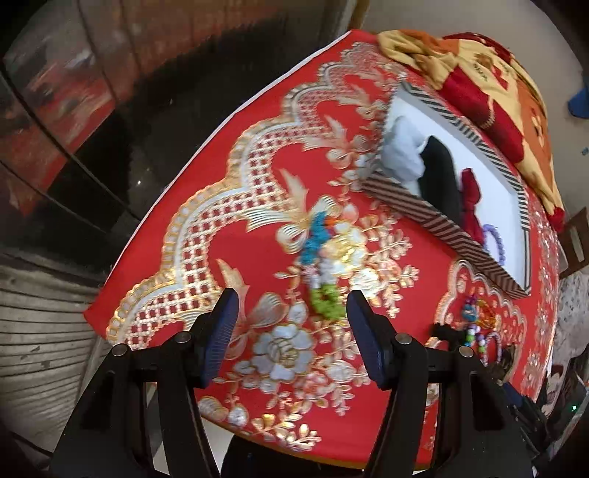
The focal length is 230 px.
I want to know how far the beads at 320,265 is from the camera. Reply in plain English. 189 mm or so.
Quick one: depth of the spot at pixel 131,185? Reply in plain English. Estimated at 222 mm.
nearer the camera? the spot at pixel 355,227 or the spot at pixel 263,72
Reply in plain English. The spot at pixel 355,227 is closer.
